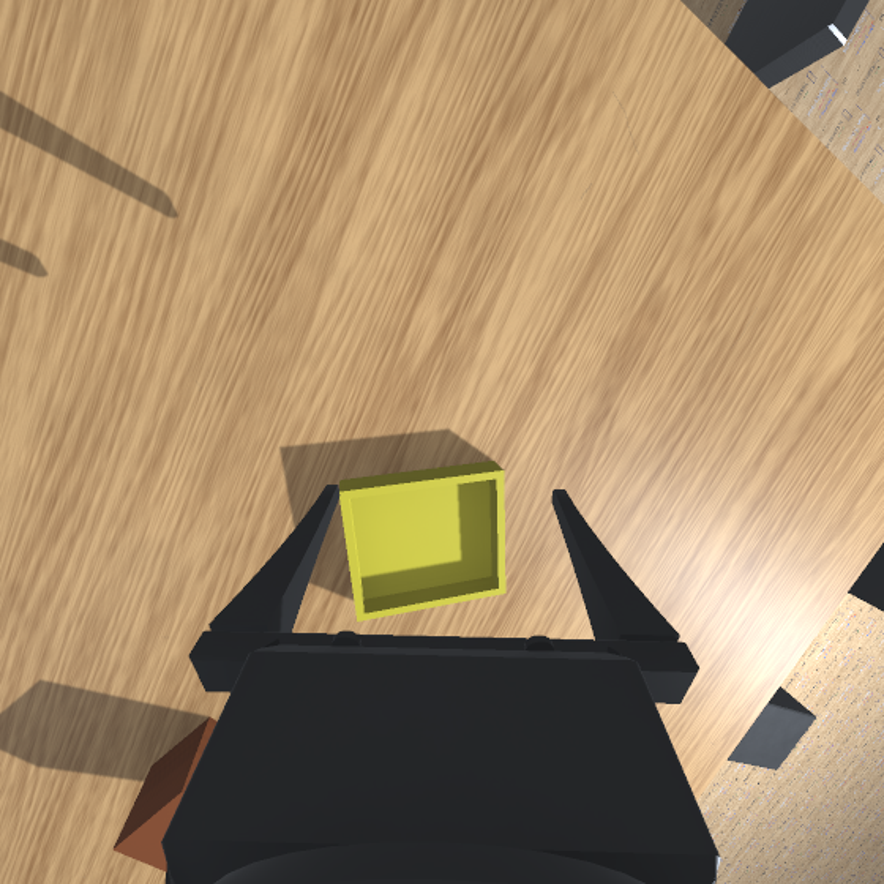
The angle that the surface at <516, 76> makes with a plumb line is 90 deg.
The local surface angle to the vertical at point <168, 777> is 0 deg.
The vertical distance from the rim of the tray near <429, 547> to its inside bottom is 11 millimetres.
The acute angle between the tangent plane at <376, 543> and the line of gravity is 90 deg.
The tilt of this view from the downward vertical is 20 deg.
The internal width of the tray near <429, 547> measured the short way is 60 millimetres.
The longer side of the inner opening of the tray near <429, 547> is 67 millimetres.
